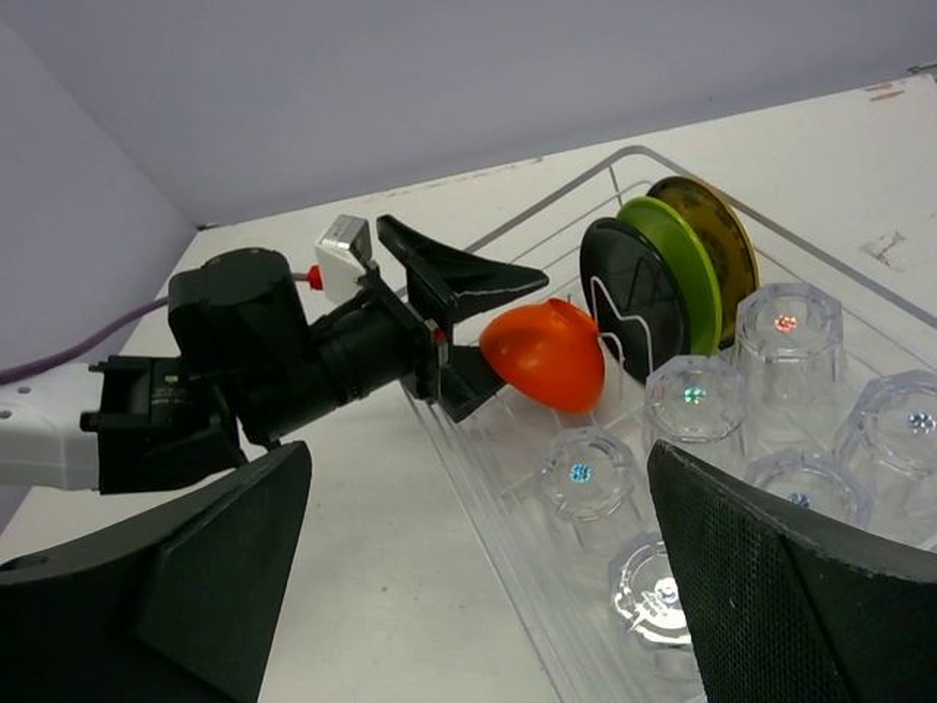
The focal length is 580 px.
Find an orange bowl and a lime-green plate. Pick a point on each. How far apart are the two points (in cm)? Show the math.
Orange bowl: pixel (542, 347), depth ≈ 43.4 cm
Lime-green plate: pixel (646, 213), depth ≈ 45.1 cm
Gap in the image plane ≈ 13.5 cm
Depth gap = 45.1 - 43.4 = 1.7 cm
Distance = sqrt(gap in the image plane^2 + depth gap^2) = sqrt(13.5^2 + 1.7^2) = 13.6 cm
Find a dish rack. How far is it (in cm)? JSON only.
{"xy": [492, 453], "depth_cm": 53.1}
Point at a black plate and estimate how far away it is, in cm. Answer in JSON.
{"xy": [617, 255], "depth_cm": 46.6}
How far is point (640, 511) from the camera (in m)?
0.361
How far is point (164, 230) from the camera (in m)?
1.029
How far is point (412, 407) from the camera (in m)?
0.600
